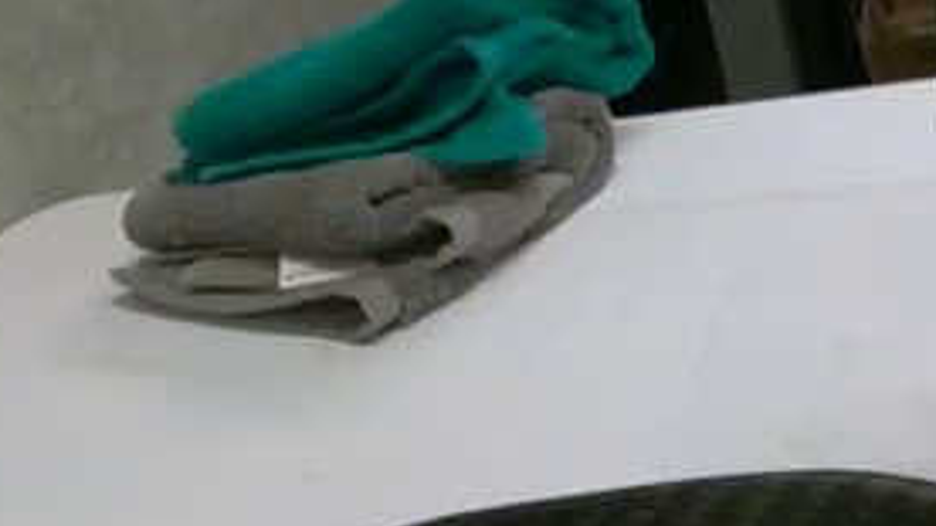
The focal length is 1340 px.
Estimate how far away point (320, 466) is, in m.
0.493
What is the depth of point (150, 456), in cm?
54.2
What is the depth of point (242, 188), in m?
0.649
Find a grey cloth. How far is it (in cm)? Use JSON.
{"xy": [435, 225], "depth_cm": 58.4}
